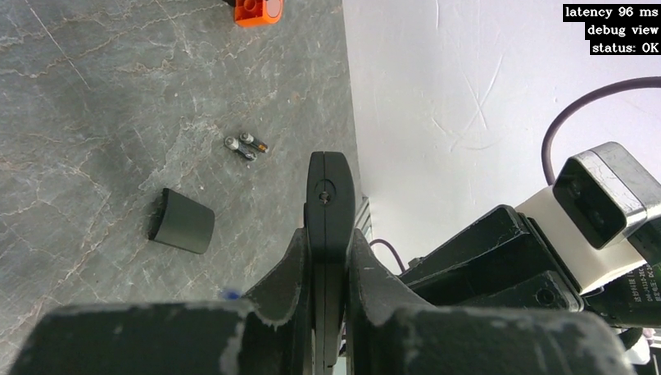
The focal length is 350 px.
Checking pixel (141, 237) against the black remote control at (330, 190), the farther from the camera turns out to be pixel (141, 237).
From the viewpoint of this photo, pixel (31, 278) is 17.8 cm away.
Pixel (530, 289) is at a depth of 18.2 cm.
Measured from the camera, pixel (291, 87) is 44.8 cm away.
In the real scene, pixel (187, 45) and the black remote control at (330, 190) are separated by 23.7 cm, point to point.
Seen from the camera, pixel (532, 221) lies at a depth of 20.8 cm.
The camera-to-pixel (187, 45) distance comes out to 27.9 cm.
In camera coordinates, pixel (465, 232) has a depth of 21.0 cm.
